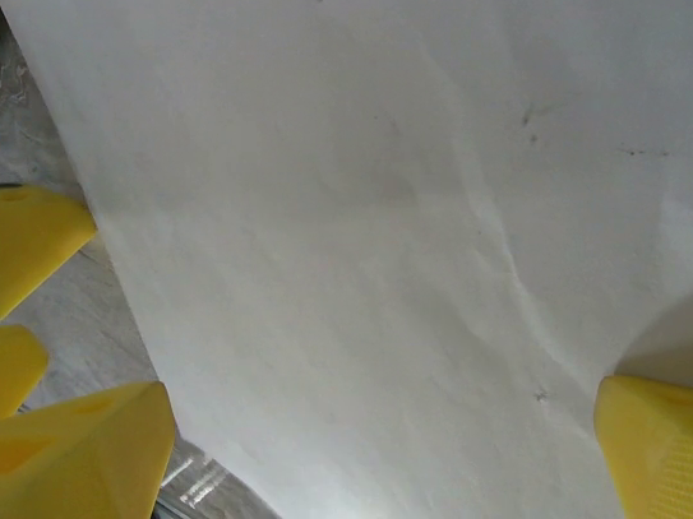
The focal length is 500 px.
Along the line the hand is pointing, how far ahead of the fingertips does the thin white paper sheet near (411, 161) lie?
23 mm
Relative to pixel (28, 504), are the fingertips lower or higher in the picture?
higher
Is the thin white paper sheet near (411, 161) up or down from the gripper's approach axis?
up
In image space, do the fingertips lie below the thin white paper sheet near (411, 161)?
yes
